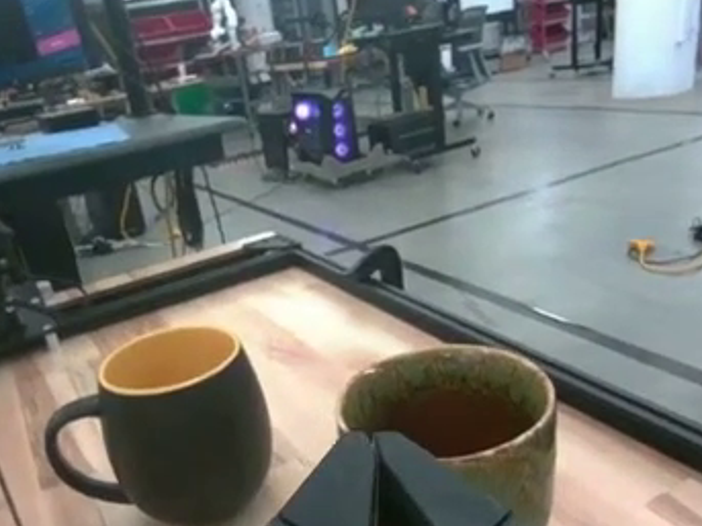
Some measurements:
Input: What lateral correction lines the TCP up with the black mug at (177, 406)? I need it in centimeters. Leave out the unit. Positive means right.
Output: -8.2
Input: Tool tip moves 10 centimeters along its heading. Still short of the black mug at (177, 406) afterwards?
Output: yes
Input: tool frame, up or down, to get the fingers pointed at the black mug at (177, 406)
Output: down
